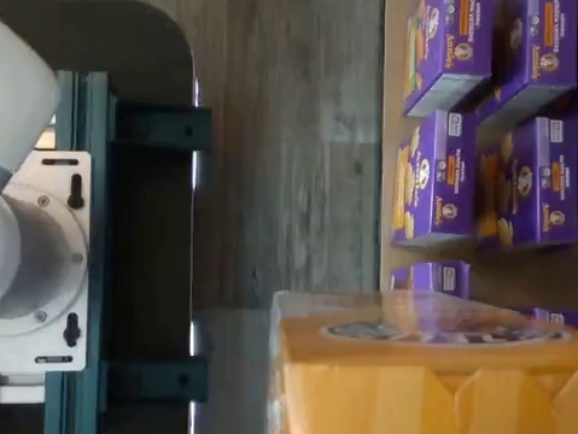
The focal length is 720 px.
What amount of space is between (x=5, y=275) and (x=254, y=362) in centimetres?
59.6

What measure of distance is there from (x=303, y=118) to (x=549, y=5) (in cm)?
38.4

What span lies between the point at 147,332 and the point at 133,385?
57 millimetres

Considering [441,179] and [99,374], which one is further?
[441,179]

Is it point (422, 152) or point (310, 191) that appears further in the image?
point (310, 191)

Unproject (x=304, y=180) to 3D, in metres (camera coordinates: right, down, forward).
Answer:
(0.023, -0.054, 1.069)

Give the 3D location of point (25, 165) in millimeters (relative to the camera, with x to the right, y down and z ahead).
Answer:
(-228, -44, 637)

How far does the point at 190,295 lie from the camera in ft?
2.34

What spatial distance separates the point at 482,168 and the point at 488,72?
0.20m

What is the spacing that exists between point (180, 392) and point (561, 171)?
18.77 inches

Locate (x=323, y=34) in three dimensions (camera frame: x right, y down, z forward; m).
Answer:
(0.053, -0.275, 1.097)

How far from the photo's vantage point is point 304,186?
3.504 feet

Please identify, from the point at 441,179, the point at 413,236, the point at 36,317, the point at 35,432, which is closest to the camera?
the point at 36,317

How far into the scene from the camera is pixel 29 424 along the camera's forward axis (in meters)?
0.68

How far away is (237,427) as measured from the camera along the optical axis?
3.348ft

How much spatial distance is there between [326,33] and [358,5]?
6.7cm

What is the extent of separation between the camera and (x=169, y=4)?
1.08 meters

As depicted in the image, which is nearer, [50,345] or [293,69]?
[50,345]

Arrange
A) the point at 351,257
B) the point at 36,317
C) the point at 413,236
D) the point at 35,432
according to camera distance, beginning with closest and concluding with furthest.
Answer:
the point at 36,317 < the point at 35,432 < the point at 413,236 < the point at 351,257

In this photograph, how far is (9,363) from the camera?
61.9 centimetres

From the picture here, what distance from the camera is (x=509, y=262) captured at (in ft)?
3.29

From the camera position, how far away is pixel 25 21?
2.375 feet

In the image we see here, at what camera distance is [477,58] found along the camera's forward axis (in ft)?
2.68
